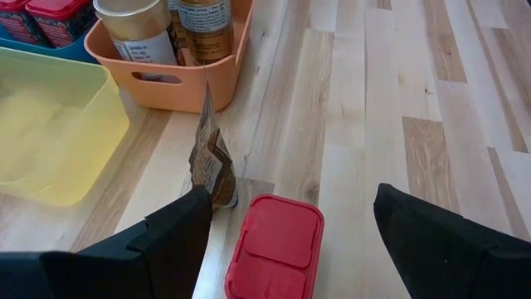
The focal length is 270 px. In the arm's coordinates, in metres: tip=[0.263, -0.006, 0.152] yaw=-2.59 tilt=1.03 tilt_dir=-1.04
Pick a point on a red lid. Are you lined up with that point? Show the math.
Red lid: at (274, 257)
Where the gripper would land if it went straight down: (282, 248)
Error right in the image ≈ -0.004 m
Error up in the image ≈ -0.005 m
Image right, in the arm's axes = (cos(yaw), sin(yaw)) = (cos(-2.59), sin(-2.59)) = (-0.852, -0.524)
Image up, in the arm's axes = (-sin(yaw), cos(yaw)) = (0.524, -0.852)
Move = error right × image right + error up × image up = -0.004 × (-0.852, -0.524) + (-0.005) × (0.524, -0.852) = (0.001, 0.006) m
Target = tip + move = (0.263, -0.006) + (0.001, 0.006) = (0.264, 0.000) m
Distance to move = √(0.001² + 0.006²) = 0.006 m
Lined up (within 0.02 m)? 0.006 < 0.02, so yes
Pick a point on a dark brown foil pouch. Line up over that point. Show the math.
Dark brown foil pouch: at (211, 162)
Where the gripper would land if it went straight down: (282, 248)
Error right in the image ≈ -0.051 m
Error up in the image ≈ 0.071 m
Image right, in the arm's axes = (cos(yaw), sin(yaw)) = (cos(-2.59), sin(-2.59)) = (-0.852, -0.524)
Image up, in the arm's axes = (-sin(yaw), cos(yaw)) = (0.524, -0.852)
Move = error right × image right + error up × image up = -0.051 × (-0.852, -0.524) + 0.071 × (0.524, -0.852) = (0.081, -0.034) m
Target = tip + move = (0.263, -0.006) + (0.081, -0.034) = (0.344, -0.040) m
Distance to move = √(0.081² + (-0.034)²) = 0.088 m
Lined up before the move (within 0.02 m)? 0.088 ≥ 0.02, so no
